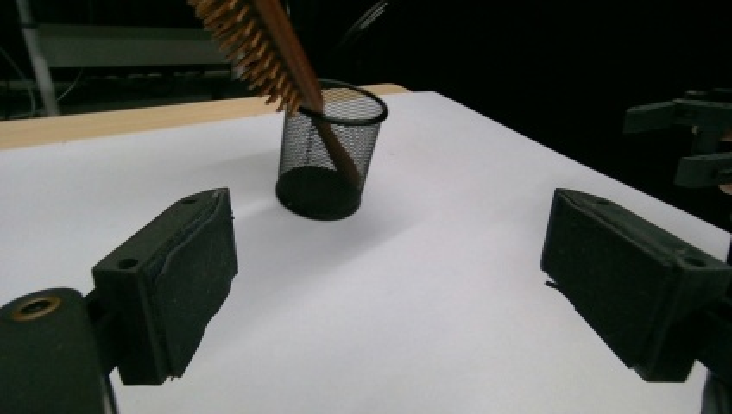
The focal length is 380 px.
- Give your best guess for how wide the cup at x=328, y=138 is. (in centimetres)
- 7.4 cm
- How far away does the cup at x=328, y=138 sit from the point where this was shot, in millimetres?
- 288 mm
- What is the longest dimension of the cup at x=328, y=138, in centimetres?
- 12.9 cm
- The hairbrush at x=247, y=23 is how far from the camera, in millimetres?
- 213 mm
